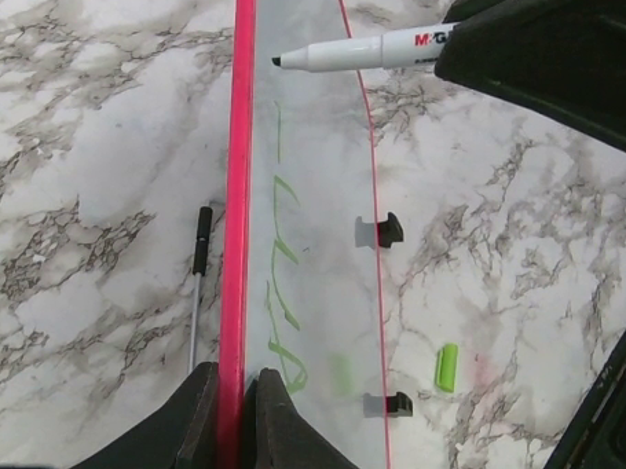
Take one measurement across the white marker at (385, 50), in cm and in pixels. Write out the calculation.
Real span: about 4.7 cm
Edges: (279, 66), (446, 42)
Apparent span = sqrt((446 - 279)^2 + (66 - 42)^2) = 169 px
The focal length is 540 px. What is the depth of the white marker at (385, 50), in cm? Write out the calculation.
Distance = focal length * real span / apparent span = 540 * 4.7 / 169 = 15.0 cm
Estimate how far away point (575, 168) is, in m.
0.601
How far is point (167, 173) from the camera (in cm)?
42.8
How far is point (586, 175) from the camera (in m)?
0.603
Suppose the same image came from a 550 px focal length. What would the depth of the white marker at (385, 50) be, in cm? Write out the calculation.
Distance = focal length * real span / apparent span = 550 * 4.7 / 169 = 15.3 cm
